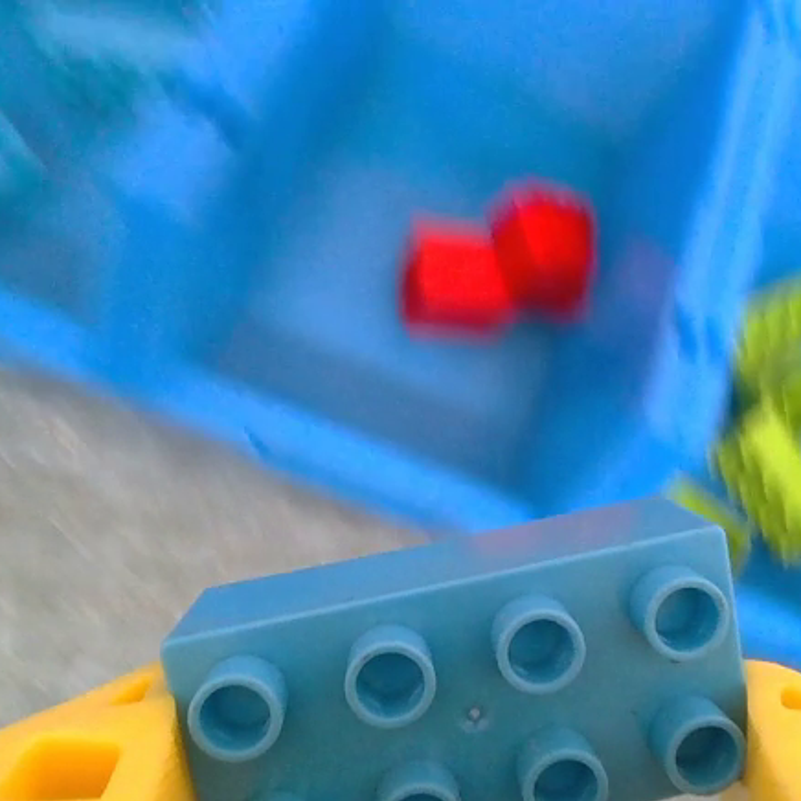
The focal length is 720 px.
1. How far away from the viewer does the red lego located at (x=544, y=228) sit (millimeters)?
293 millimeters
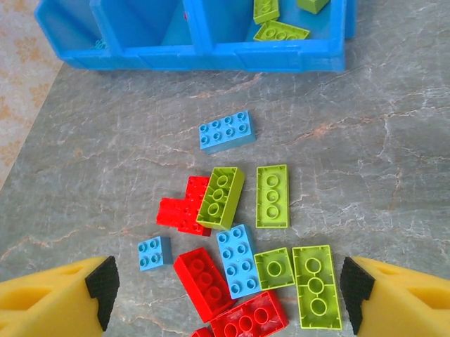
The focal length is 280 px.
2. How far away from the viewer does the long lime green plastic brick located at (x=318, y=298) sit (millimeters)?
223 millimeters
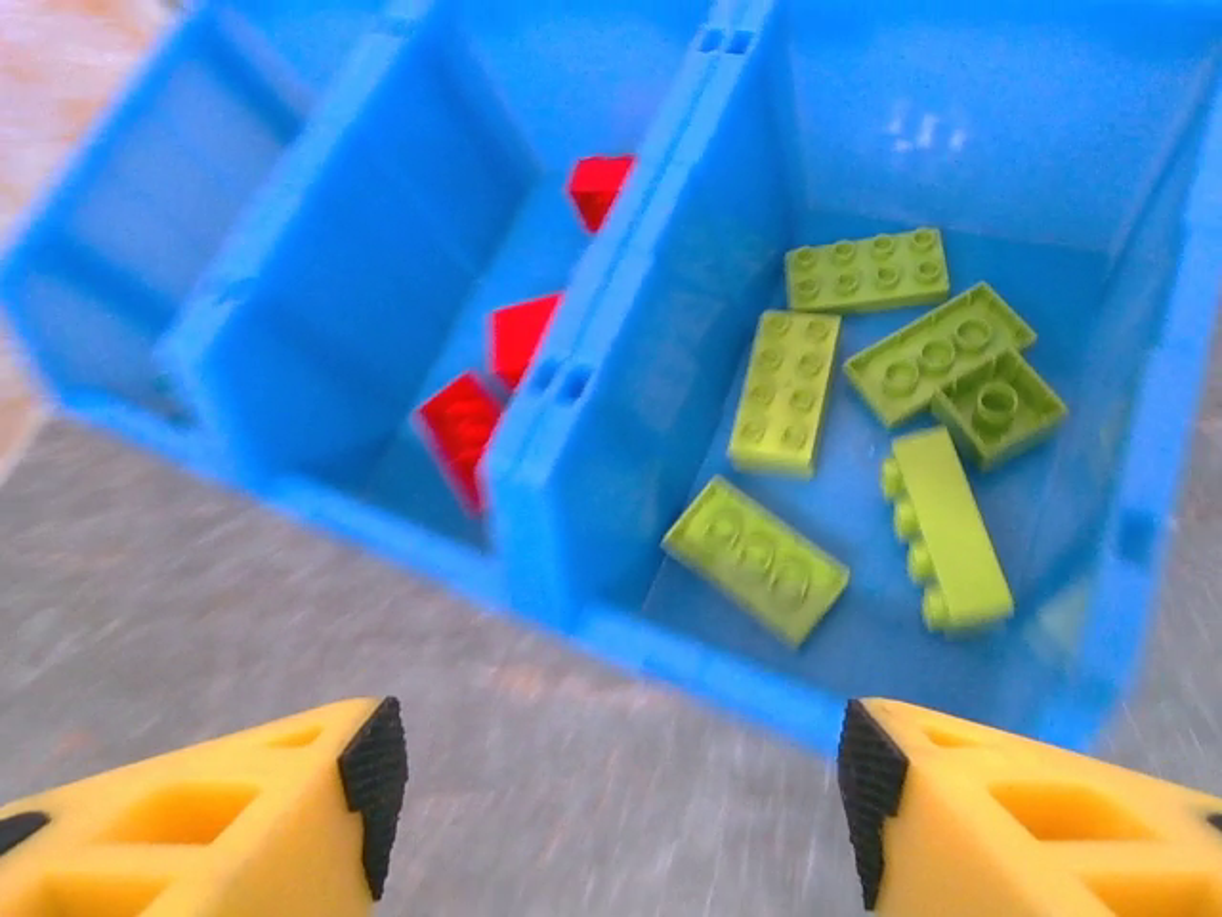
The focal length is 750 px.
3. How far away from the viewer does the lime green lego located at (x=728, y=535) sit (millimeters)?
287 millimeters
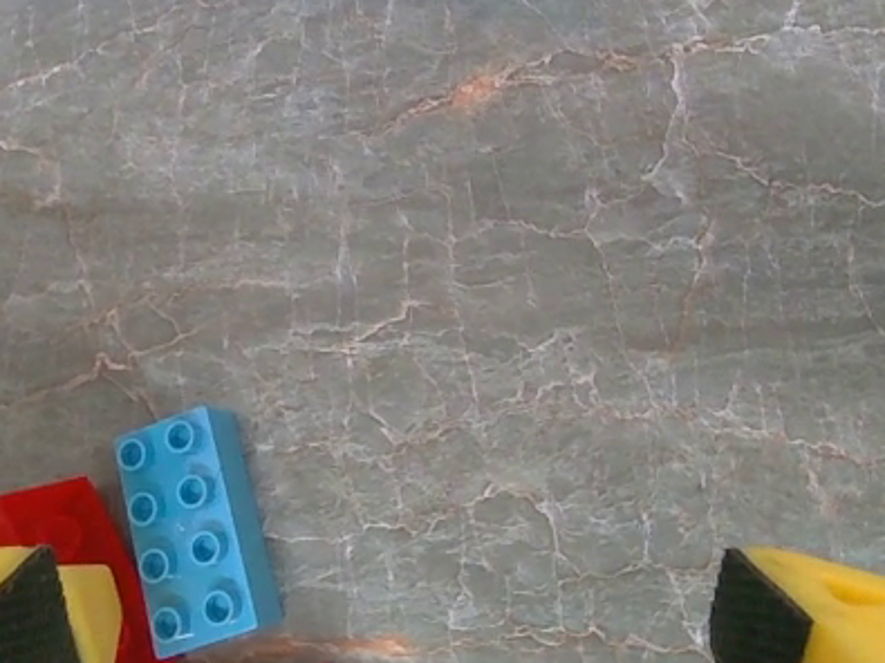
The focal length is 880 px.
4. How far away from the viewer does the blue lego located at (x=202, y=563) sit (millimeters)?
238 millimeters
